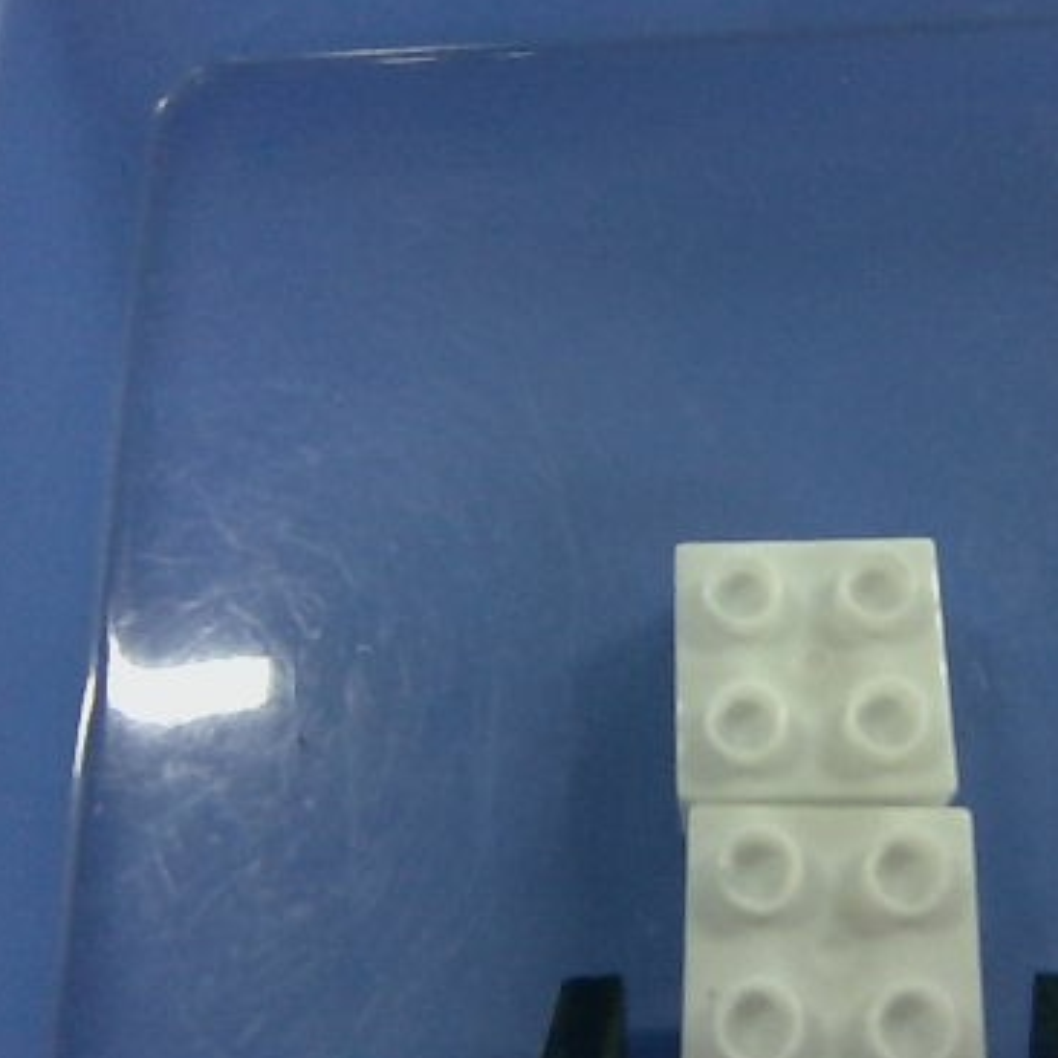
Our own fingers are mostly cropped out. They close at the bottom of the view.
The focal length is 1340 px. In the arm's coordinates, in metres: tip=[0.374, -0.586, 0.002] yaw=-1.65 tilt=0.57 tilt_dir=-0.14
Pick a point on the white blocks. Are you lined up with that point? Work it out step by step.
White blocks: pixel (816, 825)
Spot straight below the gripper: (827, 1053)
Error right in the picture ≈ -0.002 m
Error up in the picture ≈ 0.022 m
Picture right, in the arm's axes = (cos(yaw), sin(yaw)) = (cos(-1.65), sin(-1.65)) = (-0.079, -0.997)
Picture up, in the arm's axes = (-sin(yaw), cos(yaw)) = (0.997, -0.079)
Move = error right · picture right + error up · picture up = -0.002 · (-0.079, -0.997) + 0.022 · (0.997, -0.079) = (0.022, 0.000) m
New position = tip + move = (0.374, -0.586) + (0.022, 0.000) = (0.396, -0.586) m
Distance to move = √(0.022² + 0.000²) = 0.022 m
Lined up (within 0.02 m)? 0.022 ≥ 0.02, so no
